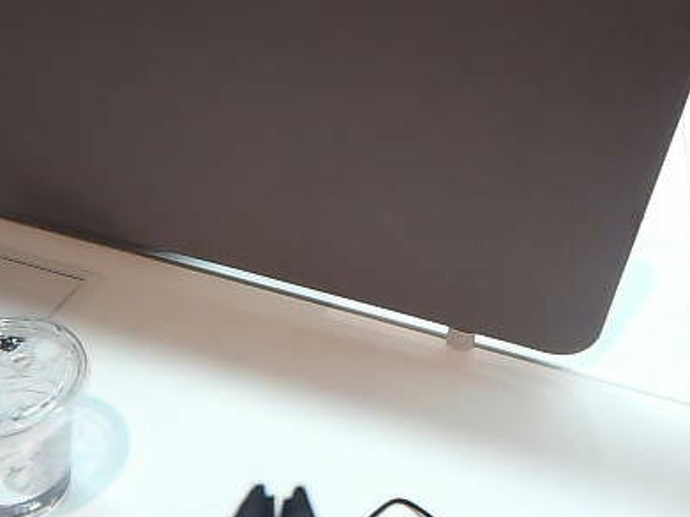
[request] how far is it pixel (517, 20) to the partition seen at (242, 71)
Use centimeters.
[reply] 19.7 cm
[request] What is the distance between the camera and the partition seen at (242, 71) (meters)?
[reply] 0.563 m
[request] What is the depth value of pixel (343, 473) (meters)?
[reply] 0.561 m
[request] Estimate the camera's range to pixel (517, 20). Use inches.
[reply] 18.9 in
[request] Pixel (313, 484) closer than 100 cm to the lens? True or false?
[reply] true
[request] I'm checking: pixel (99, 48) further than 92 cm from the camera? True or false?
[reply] false
